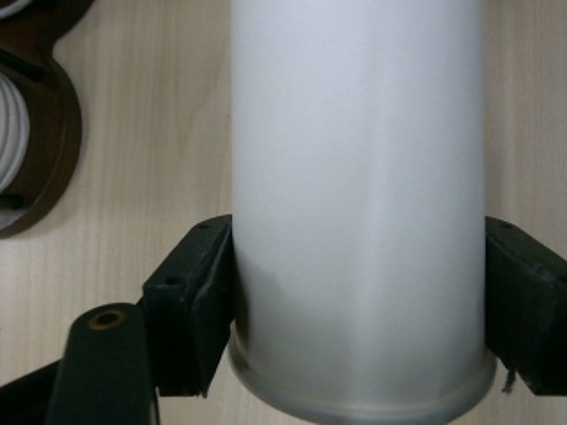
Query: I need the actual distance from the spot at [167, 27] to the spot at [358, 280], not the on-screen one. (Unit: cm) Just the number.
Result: 18.6
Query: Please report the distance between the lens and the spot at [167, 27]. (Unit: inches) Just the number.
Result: 7.8
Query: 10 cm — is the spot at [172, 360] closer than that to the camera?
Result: Yes.
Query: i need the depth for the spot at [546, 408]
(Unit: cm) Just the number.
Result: 13.6
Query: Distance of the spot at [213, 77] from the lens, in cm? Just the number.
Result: 18.9
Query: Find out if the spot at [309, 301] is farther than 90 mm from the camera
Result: No.
